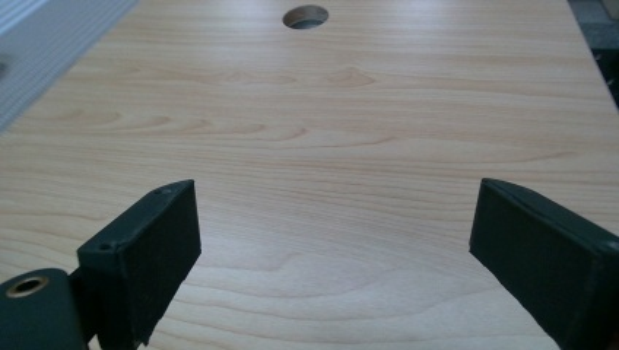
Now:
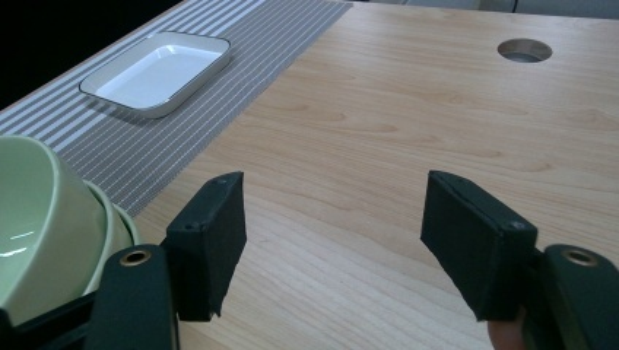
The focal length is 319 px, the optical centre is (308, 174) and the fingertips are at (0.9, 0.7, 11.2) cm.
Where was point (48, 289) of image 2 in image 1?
out of view
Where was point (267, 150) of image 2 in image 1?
[27, 170]
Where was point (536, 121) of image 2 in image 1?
[301, 87]
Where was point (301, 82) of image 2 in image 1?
[80, 84]
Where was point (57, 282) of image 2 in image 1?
out of view
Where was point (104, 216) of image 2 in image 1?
out of view
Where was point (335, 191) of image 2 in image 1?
[93, 202]
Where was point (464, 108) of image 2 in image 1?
[240, 85]
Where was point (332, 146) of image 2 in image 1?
[100, 151]
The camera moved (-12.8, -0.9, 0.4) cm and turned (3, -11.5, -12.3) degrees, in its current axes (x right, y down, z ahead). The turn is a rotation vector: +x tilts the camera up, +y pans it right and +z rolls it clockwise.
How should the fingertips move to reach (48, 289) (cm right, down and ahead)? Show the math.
Match in image 1: out of view, so can't triangulate
Depth by eye ≈ 10.1 cm
Right of the camera = (x - centre x) · depth / focal length = (48 - 308) · 10.1 / 319 = -8.2 cm
Down from the camera = (y - centre y) · depth / focal length = (289 - 174) · 10.1 / 319 = 3.6 cm
From the fingertips = (right, down, depth) - fingertips = (-8.2, 3.6, 10.1) - (0.9, 0.7, 11.2) = (-9.1, 2.9, -1.1) cm
If I closed now, would that point be between the fingertips? no
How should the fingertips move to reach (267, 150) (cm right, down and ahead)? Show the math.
Match in image 1: (27, 170)
Lens distortion: small
Corrected for the turn = (27, 170) rotated by (-3, 11.5, 12.3) degrees = (129, 141)
Shift in x = 129 - 267 = -138 px
Pixels from centre = 129 - 308 = -179 px
Depth = (focal length · move right - pixels from centre · move ahead) / shift = (319 · (-12.8) - (-179) · 0.4) / (-138) = (-4083.2 - (-71.6)) / (-138) = -4011.6 / (-138) = 29.1 cm
Right of the camera = (x - centre x) · depth / focal length = (267 - 308) · 29.1 / 319 = -3.7 cm
Down from the camera = (y - centre y) · depth / focal length = (150 - 174) · 29.1 / 319 = -2.2 cm
From the fingertips = (right, down, depth) - fingertips = (-3.7, -2.2, 29.1) - (0.9, 0.7, 11.2) = (-4.6, -2.9, 17.9) cm
If I closed now, would that point be between the fingertips? no
